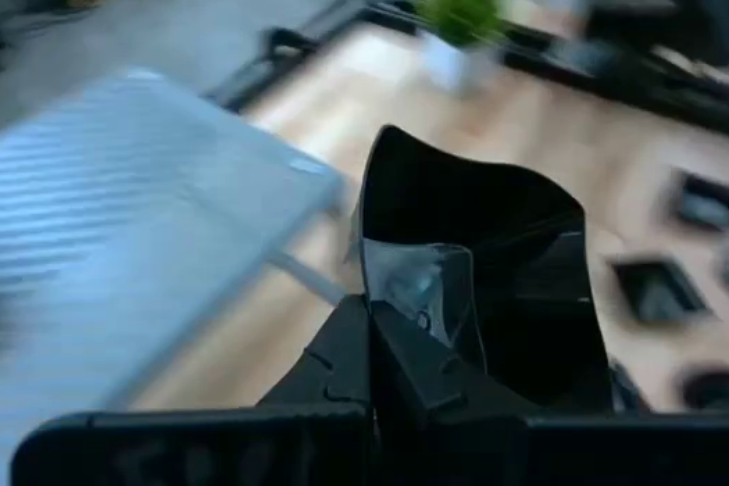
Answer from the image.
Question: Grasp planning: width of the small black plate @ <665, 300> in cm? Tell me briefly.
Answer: Best guess: 5.7 cm.

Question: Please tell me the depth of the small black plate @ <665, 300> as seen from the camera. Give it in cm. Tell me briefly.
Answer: The camera is 37.3 cm from the small black plate @ <665, 300>.

